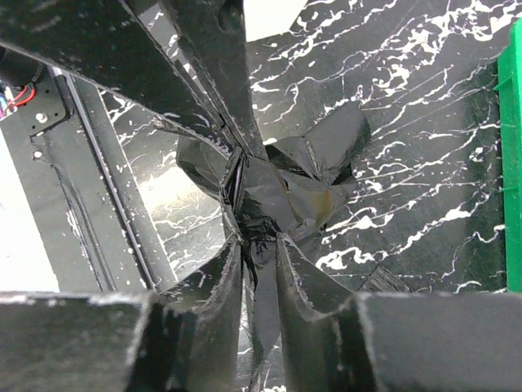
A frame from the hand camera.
Q: Measure the sideways offset of the green tray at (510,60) from the jaws.
A: Right by 0.283 metres
Q: Along the gripper's forward direction, how far do the fingertips have left to the green tray?
A: 0.271 metres
